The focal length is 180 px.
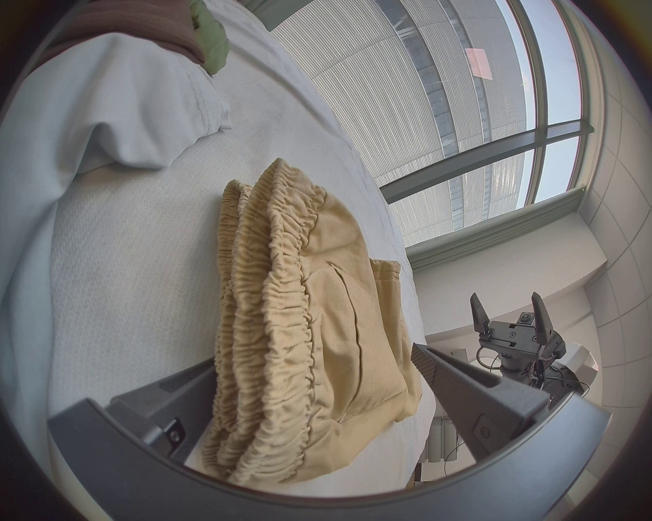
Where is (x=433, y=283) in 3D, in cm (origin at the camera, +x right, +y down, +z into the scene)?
(123.6, 25.5, 182.6)

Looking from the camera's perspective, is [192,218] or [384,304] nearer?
[192,218]

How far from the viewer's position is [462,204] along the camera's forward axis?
4.806 feet

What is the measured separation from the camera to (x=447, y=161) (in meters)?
1.100

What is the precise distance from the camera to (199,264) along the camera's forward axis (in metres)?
0.084

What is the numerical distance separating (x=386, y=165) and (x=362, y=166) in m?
0.616

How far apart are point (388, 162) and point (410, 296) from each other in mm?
1015

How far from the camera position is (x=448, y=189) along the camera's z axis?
1.343 m

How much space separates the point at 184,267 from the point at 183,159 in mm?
73

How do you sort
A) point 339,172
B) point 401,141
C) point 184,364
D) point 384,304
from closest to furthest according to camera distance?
point 184,364 → point 384,304 → point 339,172 → point 401,141

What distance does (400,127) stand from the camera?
955mm

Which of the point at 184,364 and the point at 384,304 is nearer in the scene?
the point at 184,364

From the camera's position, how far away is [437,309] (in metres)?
1.708

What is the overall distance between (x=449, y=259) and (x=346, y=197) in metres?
1.989

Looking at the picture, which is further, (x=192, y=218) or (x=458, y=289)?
(x=458, y=289)

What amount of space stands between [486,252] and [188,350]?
243.1 cm

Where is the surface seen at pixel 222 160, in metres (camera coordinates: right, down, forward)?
(-0.080, -0.078, 0.113)

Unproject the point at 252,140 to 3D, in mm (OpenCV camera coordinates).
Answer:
(-74, -122, 149)

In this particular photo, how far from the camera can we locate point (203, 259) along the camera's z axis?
87 millimetres

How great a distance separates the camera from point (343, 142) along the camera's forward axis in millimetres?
540

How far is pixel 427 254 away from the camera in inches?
68.85

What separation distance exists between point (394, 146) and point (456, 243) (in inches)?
47.19

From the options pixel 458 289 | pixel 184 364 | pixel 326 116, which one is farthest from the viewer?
pixel 458 289
